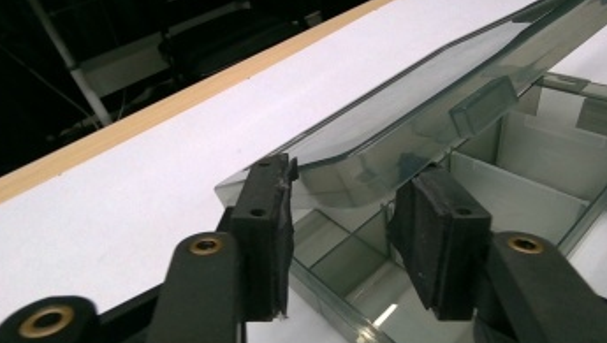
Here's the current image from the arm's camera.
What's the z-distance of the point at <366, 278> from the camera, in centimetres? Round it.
Somewhere near 19 cm.
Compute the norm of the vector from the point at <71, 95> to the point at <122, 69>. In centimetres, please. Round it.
I get 33 cm.
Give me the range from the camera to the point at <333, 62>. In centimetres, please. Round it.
I'd say 40 cm.
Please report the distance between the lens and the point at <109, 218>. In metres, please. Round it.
Approximately 0.27 m.
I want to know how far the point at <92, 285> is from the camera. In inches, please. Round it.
9 in.
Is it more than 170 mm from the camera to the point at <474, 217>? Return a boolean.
false
